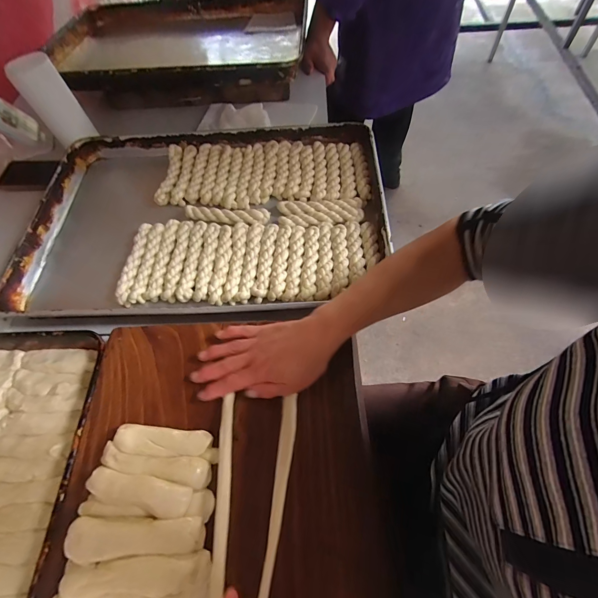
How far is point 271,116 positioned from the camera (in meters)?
0.819

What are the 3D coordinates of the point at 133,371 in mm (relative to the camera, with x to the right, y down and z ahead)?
(-212, 93, 421)

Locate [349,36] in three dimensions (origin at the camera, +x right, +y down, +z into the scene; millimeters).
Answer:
(135, -700, 869)

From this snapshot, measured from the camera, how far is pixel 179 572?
0.293 meters

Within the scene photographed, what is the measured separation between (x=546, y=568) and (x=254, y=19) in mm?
1185

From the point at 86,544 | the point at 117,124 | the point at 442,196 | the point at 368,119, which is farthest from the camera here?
the point at 442,196

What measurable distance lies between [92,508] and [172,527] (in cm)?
9.6

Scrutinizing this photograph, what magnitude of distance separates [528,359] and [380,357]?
537 mm

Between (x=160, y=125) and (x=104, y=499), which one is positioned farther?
(x=160, y=125)

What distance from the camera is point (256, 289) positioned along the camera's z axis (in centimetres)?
49.8

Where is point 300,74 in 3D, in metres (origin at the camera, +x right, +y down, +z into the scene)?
(0.006, -0.557, 0.809)

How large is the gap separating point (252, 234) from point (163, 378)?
26.8 centimetres

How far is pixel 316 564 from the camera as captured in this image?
1.057 ft

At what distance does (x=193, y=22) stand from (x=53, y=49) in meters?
0.348

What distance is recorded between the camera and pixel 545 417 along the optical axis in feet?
0.677

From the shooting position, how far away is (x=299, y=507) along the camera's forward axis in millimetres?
348

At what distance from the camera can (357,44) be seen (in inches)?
35.07

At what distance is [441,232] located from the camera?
37.1 cm

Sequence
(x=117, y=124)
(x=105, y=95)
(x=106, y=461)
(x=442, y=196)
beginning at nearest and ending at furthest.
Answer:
(x=106, y=461), (x=105, y=95), (x=117, y=124), (x=442, y=196)

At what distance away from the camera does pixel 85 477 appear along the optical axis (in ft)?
1.191

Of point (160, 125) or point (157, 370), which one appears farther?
point (160, 125)

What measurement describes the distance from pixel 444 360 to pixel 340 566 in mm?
1039

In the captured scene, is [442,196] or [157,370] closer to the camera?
[157,370]
